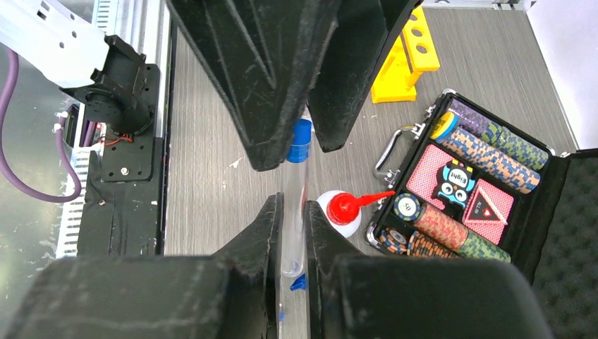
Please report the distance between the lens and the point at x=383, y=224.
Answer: 45.2 cm
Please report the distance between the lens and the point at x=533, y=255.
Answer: 42.5 cm
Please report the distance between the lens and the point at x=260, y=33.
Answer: 9.1 cm
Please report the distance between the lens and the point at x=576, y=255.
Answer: 39.8 cm
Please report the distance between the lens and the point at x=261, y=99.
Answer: 10.4 cm
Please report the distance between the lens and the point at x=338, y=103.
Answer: 15.0 cm
